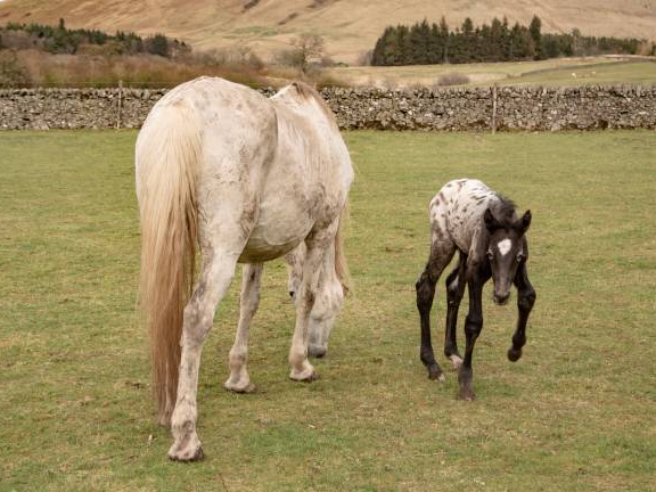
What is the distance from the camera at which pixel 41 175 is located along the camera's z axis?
16.6 metres

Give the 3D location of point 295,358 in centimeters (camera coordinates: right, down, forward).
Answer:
(-23, 79, 590)

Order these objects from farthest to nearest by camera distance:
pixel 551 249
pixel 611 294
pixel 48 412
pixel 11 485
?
pixel 551 249 → pixel 611 294 → pixel 48 412 → pixel 11 485

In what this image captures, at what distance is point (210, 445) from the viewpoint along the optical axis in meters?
4.73

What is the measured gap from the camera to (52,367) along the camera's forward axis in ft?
20.0

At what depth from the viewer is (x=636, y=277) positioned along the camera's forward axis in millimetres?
8857

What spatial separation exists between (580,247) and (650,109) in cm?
1625

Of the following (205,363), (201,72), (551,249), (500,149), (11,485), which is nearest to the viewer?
(11,485)

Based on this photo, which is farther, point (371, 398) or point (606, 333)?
point (606, 333)

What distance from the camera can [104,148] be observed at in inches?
846

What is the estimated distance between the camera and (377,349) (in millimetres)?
6728

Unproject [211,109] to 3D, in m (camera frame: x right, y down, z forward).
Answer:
(-0.65, -0.75, 4.61)

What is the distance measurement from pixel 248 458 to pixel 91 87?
25151mm

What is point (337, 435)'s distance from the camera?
4.91 metres

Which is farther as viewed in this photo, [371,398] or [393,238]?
[393,238]

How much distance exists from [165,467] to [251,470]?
1.49 feet

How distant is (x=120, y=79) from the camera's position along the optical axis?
27987 millimetres

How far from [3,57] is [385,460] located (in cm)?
2921

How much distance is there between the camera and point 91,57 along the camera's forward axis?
33399mm

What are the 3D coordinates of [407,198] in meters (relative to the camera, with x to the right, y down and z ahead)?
(1.34, -0.80, 14.10)

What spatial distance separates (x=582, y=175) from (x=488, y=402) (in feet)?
39.2

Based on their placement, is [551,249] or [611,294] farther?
[551,249]

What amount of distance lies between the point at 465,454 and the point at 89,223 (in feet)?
28.0
